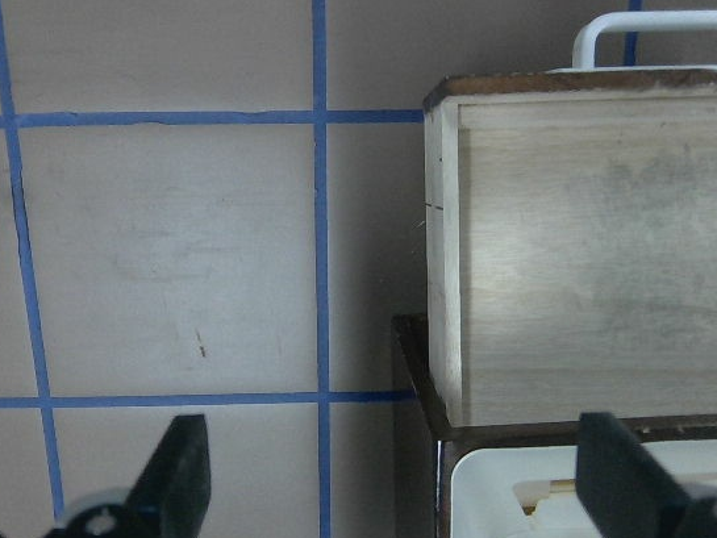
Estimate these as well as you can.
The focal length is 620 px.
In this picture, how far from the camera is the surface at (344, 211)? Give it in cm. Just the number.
48.4
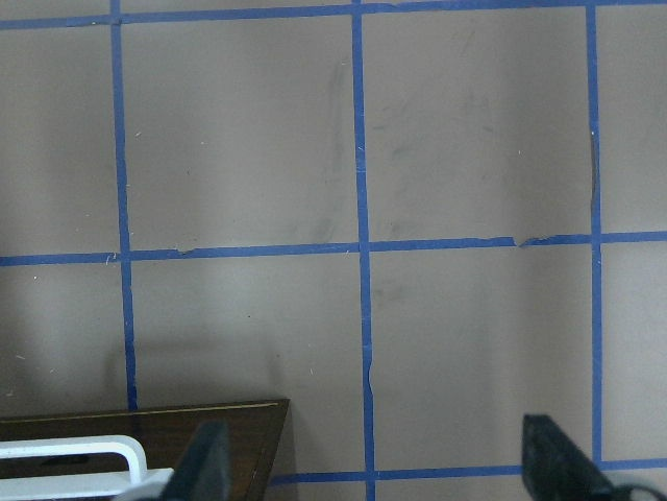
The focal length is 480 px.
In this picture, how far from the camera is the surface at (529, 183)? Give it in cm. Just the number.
48.3
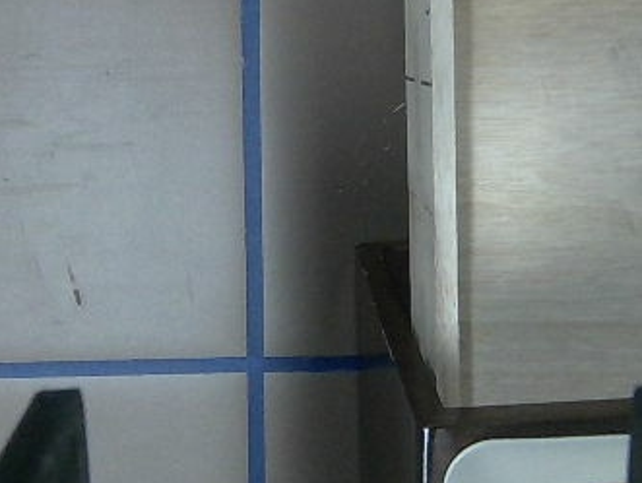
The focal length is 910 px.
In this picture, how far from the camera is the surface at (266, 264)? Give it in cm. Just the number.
50.7
